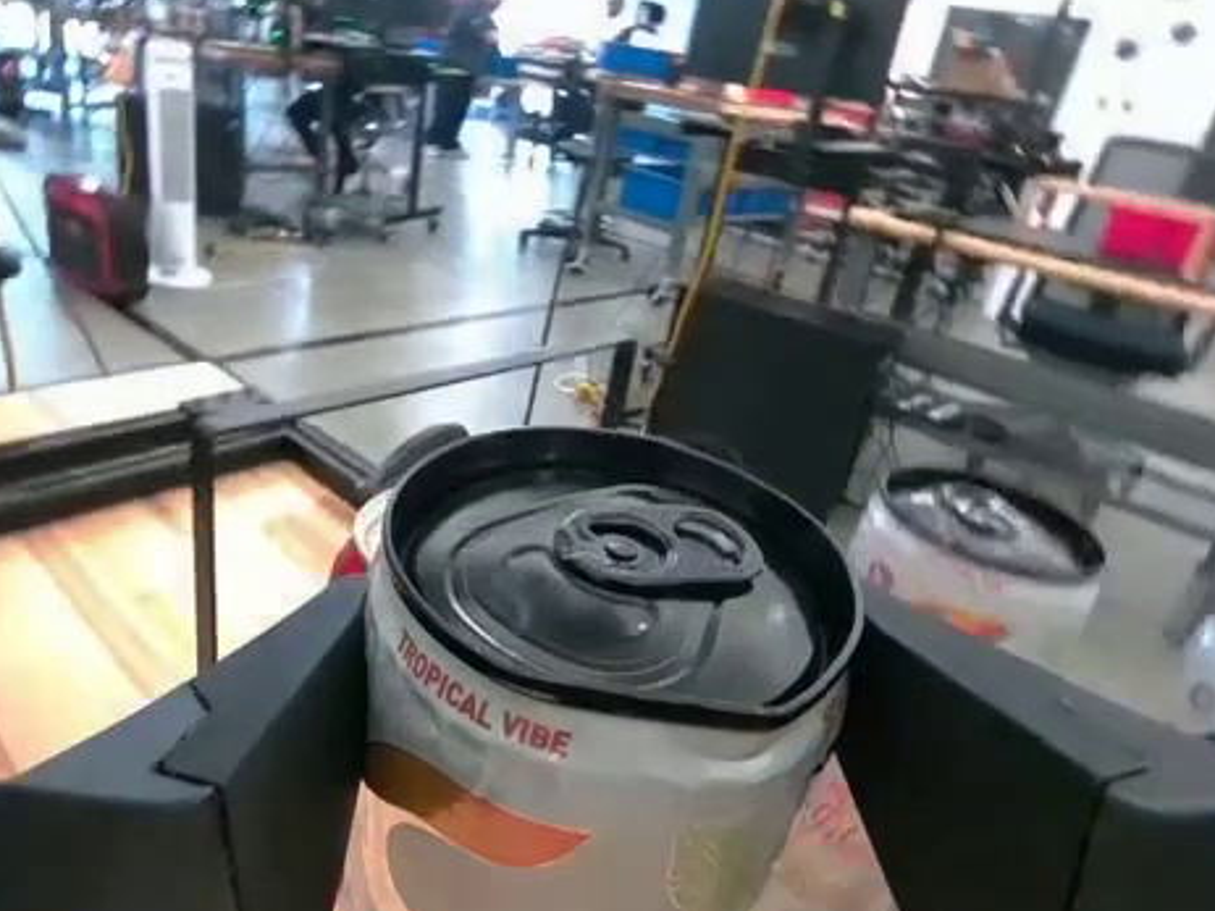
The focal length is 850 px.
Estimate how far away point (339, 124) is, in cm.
462.7
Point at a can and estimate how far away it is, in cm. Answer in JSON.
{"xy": [617, 618], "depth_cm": 8.7}
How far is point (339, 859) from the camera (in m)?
0.087
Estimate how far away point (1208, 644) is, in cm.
18.6
